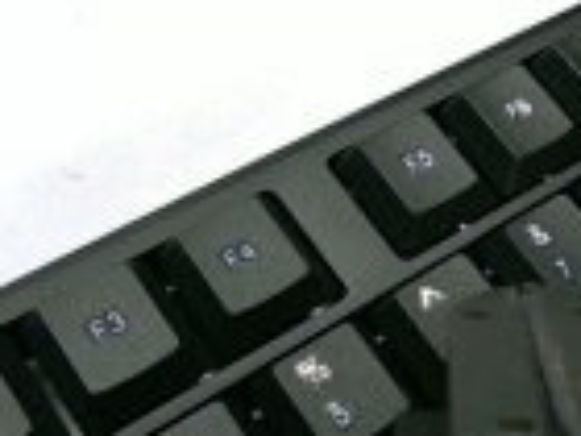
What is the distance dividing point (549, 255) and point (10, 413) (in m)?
0.071

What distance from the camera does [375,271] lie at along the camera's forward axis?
0.123m

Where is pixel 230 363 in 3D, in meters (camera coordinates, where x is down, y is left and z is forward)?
(0.019, 0.007, 0.117)

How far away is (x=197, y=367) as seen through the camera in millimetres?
115

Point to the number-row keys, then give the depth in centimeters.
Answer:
[338, 379], 11.2 centimeters

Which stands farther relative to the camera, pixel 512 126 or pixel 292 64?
pixel 292 64

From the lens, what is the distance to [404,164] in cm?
12.9

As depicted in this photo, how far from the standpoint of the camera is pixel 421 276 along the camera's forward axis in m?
0.120

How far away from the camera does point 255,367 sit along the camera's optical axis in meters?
0.115

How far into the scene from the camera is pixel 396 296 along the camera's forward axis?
11.8 cm

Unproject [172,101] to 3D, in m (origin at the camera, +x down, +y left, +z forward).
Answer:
(-0.020, 0.019, 0.163)

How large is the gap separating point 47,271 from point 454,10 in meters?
0.097

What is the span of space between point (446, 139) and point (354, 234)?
20 millimetres

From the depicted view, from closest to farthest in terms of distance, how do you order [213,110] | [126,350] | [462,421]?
[462,421], [126,350], [213,110]

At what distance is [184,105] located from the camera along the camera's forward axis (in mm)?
162

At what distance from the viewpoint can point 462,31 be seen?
0.572 feet

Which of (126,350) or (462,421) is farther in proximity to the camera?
(126,350)
